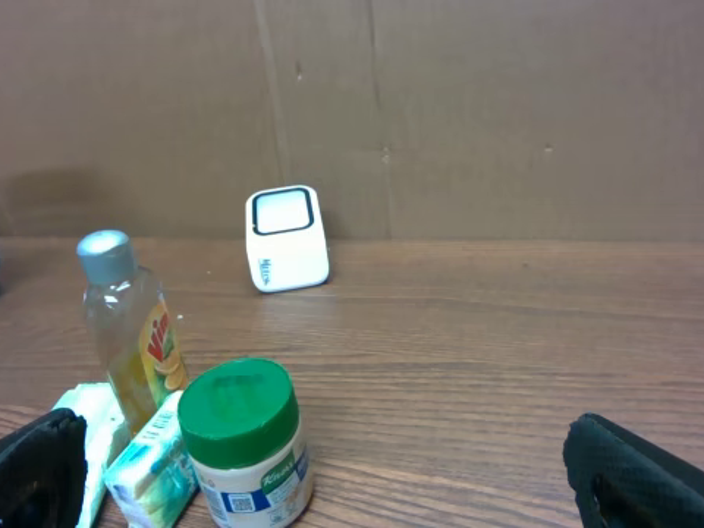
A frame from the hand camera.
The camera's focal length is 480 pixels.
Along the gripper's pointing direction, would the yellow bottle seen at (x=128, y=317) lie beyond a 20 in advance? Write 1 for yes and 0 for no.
0

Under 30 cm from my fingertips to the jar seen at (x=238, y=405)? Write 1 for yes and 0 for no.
1

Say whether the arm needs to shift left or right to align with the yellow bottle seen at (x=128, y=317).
Left, judging by the image.

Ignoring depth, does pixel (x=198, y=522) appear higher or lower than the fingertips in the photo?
Pixel (x=198, y=522) is lower in the photo.

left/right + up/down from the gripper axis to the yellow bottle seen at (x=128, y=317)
The gripper should go 5.4 in to the left and 3.5 in down.

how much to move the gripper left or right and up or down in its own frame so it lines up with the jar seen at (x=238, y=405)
To center the jar seen at (x=238, y=405) on the tool axis, the gripper moves 2.3 in to the left and 4.3 in down.

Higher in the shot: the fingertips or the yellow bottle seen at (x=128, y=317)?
The yellow bottle seen at (x=128, y=317) is higher in the shot.

